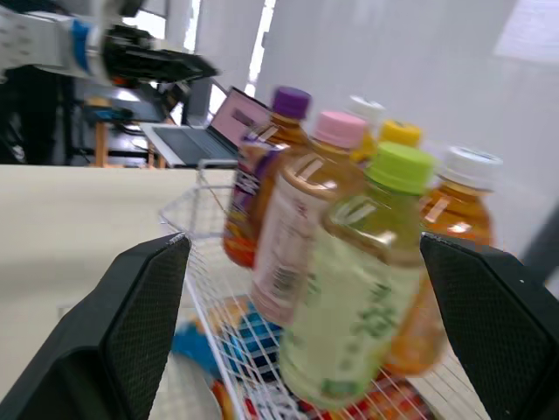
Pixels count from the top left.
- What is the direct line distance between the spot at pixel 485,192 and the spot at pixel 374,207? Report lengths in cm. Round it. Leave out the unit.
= 12
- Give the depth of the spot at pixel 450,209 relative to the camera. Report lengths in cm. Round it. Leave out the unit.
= 24
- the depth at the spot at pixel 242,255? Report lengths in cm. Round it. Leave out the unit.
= 31
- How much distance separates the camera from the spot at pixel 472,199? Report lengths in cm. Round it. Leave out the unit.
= 24
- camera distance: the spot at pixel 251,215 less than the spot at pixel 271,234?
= No
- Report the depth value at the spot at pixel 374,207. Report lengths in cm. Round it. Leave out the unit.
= 17
